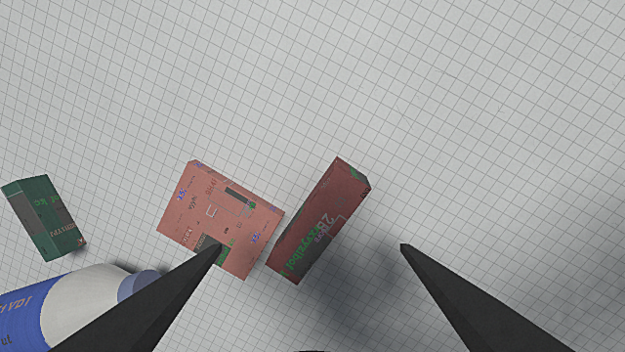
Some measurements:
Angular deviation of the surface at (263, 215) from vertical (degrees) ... 90
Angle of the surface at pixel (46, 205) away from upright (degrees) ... 0
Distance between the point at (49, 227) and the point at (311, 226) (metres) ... 0.209
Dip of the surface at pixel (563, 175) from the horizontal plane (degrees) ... 0
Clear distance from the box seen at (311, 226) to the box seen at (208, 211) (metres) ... 0.005
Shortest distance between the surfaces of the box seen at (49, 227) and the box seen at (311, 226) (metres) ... 0.168
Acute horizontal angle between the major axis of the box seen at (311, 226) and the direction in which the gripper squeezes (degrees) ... 56
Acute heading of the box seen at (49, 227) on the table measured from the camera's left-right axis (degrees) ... 69
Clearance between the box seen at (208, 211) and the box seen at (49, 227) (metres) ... 0.077
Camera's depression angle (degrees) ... 76
